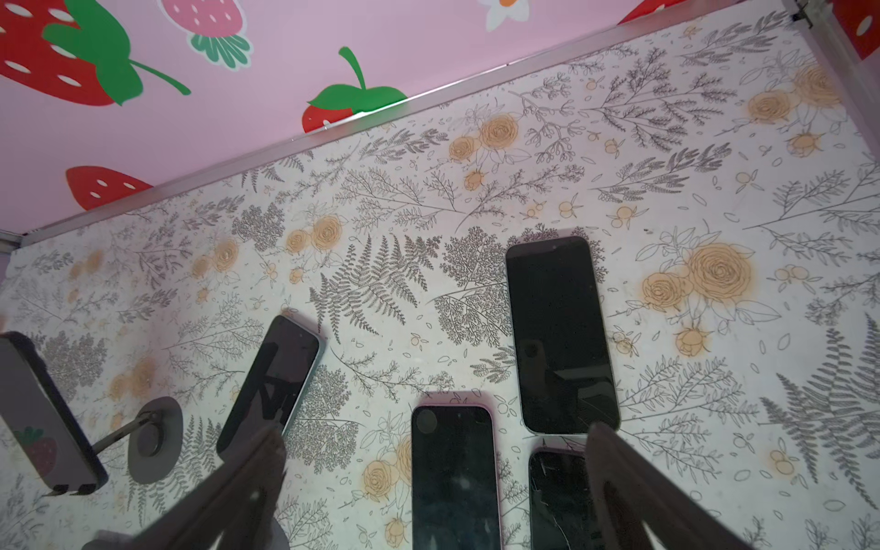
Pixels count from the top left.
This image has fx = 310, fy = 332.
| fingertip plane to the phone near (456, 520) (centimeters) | 7 |
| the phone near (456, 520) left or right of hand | right |
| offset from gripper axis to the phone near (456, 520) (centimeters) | right by 2, then down by 18 |
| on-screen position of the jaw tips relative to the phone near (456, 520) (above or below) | above |
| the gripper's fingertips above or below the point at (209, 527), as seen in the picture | above |
